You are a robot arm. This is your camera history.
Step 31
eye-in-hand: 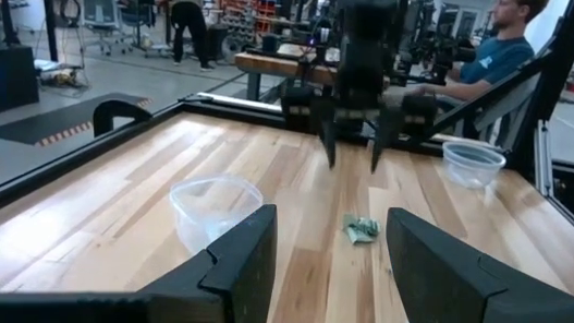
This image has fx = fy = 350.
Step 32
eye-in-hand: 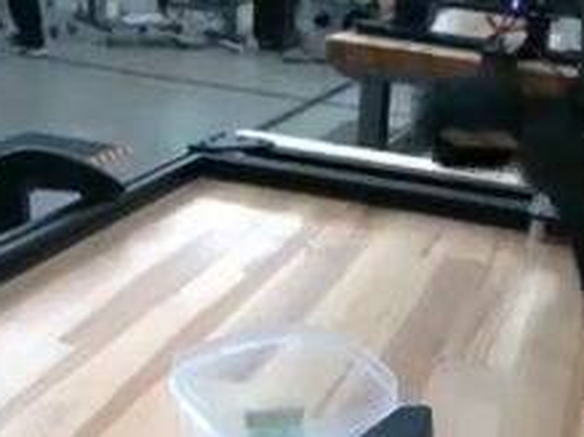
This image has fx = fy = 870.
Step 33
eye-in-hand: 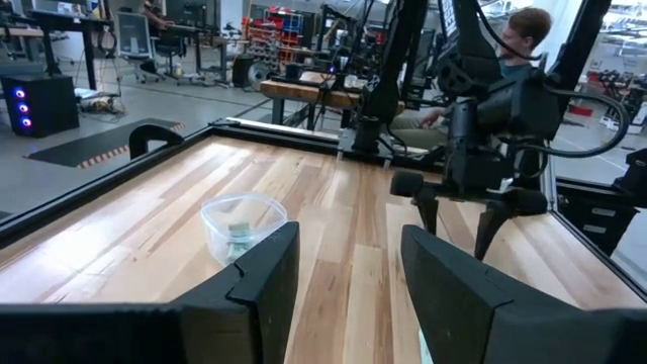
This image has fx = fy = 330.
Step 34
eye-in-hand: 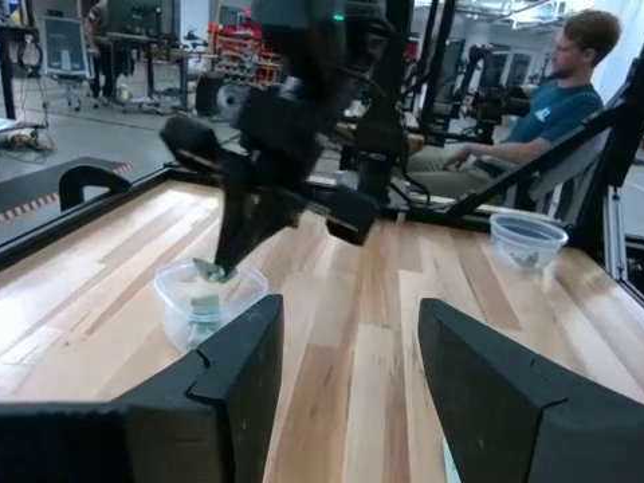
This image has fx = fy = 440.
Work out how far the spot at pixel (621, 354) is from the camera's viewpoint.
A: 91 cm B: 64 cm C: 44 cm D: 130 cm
C
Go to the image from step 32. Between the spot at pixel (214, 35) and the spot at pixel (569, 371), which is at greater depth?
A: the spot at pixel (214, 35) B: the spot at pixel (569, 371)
A
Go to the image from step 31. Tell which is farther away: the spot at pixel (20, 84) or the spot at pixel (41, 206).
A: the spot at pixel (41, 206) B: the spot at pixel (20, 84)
B
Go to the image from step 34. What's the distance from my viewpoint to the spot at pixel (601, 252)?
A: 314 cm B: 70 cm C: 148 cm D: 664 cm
B
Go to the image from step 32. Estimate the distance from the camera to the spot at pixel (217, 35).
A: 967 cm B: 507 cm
B
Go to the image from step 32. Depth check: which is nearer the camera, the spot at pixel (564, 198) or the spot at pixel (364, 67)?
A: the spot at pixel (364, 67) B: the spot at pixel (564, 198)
B
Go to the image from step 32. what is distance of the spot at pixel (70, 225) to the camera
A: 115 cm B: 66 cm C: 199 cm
B
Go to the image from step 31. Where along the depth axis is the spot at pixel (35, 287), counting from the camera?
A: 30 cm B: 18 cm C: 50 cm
A
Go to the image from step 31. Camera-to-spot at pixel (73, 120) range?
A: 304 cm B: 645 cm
A
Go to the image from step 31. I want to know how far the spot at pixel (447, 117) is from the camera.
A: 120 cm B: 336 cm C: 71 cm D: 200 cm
C
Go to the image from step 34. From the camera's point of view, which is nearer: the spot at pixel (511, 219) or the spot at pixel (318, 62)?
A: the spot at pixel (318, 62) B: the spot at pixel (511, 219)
A
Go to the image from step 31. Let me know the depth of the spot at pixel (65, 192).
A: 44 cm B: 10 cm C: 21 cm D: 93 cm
A
